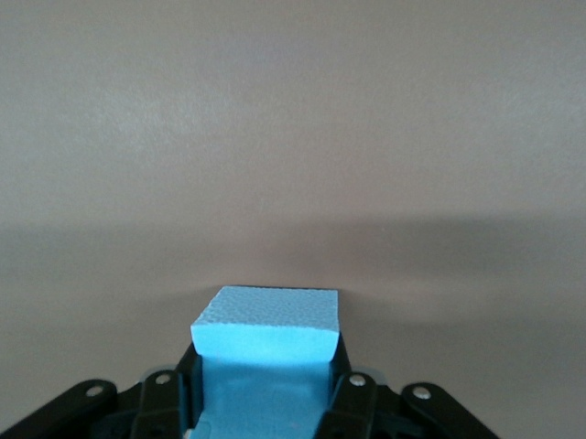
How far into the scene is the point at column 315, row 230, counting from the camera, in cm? Around 18.4 centimeters
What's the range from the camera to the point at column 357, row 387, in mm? Around 112 millimeters
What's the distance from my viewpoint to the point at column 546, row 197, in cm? Around 17.5 centimeters
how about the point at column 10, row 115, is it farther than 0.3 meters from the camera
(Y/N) N
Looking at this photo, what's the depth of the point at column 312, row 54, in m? Around 0.174 meters
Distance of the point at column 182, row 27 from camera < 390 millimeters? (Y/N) Y
